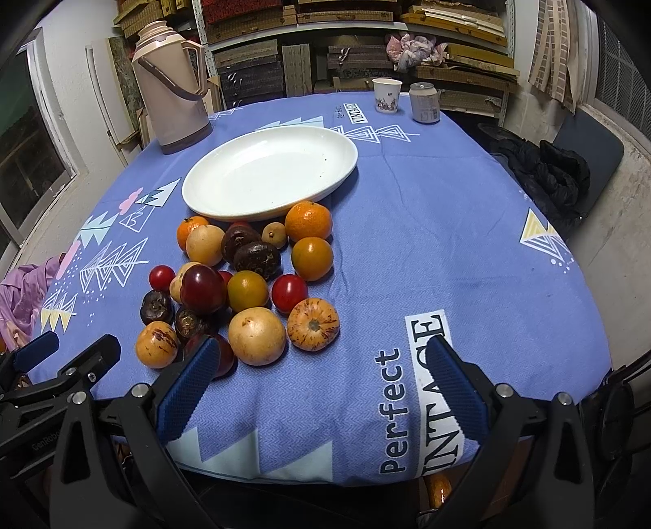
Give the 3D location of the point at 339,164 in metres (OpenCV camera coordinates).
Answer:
(0.025, -0.148, 0.337)

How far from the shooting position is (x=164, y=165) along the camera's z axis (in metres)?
0.470

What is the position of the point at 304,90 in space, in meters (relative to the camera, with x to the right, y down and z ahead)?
(-0.105, -1.073, 1.238)

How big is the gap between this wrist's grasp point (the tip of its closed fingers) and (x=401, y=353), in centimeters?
8.4

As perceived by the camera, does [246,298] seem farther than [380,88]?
No

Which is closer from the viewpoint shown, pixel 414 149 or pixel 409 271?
pixel 409 271

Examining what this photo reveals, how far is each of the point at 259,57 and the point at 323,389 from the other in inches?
63.27

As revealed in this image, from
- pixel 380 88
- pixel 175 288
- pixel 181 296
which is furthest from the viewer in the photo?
pixel 380 88

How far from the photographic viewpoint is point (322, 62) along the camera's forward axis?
1368 millimetres

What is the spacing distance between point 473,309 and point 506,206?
19.1cm

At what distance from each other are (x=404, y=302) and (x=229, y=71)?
1621mm

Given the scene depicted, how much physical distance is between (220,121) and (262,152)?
0.366 meters

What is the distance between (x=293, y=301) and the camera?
0.652 ft

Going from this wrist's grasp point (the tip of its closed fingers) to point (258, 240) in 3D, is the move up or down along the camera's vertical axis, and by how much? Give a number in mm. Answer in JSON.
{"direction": "up", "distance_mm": 64}

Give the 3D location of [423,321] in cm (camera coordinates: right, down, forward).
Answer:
(8.5, 4.4, 19.4)

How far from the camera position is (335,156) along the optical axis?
0.353 m

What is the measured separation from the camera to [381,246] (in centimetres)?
24.9

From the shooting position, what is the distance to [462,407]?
6.9 centimetres

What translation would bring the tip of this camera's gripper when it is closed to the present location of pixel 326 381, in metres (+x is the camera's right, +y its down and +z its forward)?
(0.003, 0.047, 0.042)

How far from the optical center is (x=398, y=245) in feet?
0.813

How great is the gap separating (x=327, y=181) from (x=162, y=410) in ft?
1.012

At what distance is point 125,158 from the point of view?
1.165 meters

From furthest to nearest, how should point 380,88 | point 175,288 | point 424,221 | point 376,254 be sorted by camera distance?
point 380,88, point 424,221, point 376,254, point 175,288

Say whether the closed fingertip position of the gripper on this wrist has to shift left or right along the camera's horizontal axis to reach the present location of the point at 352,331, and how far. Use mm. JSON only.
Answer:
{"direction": "right", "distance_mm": 24}

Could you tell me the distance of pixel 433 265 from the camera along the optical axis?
0.747ft

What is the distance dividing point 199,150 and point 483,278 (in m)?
0.587

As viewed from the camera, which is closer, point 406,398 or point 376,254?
point 406,398
